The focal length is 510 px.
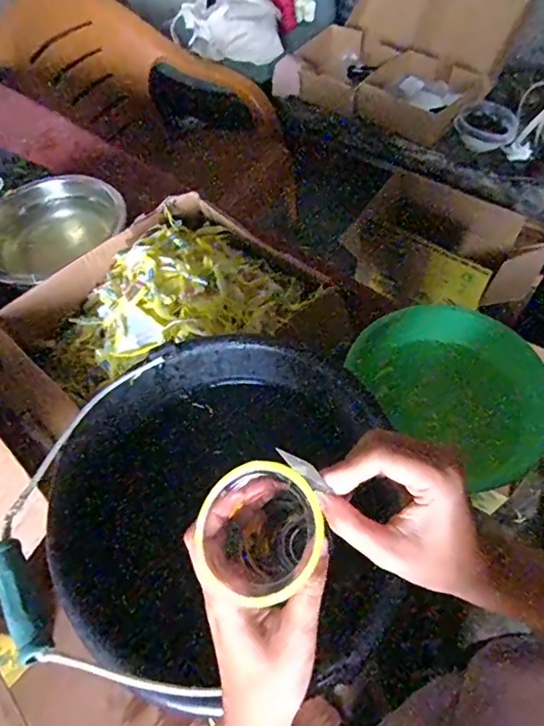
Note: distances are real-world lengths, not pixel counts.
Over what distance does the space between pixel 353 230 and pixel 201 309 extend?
41.16 inches

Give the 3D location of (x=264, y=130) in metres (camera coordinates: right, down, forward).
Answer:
(-0.023, -0.712, 1.561)

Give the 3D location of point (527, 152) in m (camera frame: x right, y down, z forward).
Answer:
(0.700, -0.575, 1.382)

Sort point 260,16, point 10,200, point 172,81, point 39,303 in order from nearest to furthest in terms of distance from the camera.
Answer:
point 39,303 < point 10,200 < point 260,16 < point 172,81

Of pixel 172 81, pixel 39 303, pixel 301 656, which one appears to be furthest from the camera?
pixel 172 81

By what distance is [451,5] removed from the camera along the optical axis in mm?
1564

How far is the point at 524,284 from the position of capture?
1342mm

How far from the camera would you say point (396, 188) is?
1449 millimetres

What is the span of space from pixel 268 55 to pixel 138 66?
0.383 metres

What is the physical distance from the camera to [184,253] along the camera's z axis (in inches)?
25.43

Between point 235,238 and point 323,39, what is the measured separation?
1.272 m

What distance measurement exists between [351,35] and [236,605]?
5.915 ft

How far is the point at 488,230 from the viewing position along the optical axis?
135.1 centimetres

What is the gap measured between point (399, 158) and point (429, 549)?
1.372 metres

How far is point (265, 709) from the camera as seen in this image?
262 millimetres

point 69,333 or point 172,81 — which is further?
point 172,81

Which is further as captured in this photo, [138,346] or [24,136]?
[24,136]

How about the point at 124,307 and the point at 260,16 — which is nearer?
the point at 124,307

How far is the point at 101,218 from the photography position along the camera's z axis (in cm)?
82.4

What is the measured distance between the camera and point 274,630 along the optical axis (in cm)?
27.3

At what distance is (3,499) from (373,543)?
1.115 feet

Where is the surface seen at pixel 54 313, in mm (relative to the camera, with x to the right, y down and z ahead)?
(-277, -63, 655)

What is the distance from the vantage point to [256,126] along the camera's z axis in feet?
5.124
